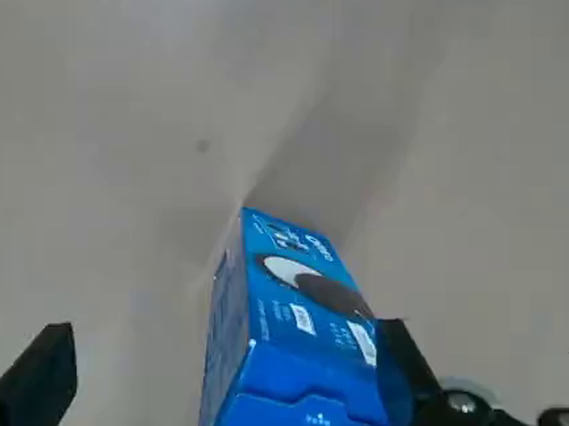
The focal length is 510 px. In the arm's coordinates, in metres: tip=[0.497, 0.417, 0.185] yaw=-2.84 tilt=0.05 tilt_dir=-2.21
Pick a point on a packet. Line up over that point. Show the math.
Packet: pixel (295, 348)
Going straight down, the gripper lands at: (233, 207)
Gap right in the image ≈ 0.021 m
Gap up in the image ≈ -0.011 m
Image right, in the arm's axes = (cos(yaw), sin(yaw)) = (cos(-2.84), sin(-2.84)) = (-0.955, -0.297)
Image up, in the arm's axes = (-sin(yaw), cos(yaw)) = (0.297, -0.955)
Move = gap right · image right + gap up · image up = 0.021 · (-0.955, -0.297) + (-0.011) · (0.297, -0.955) = (-0.023, 0.004) m
Target = tip + move = (0.497, 0.417) + (-0.023, 0.004) = (0.474, 0.421) m
Length of the move = √((-0.023)² + 0.004²) = 0.023 m
Lined up before moving (within 0.02 m)? 0.023 ≥ 0.02, so no
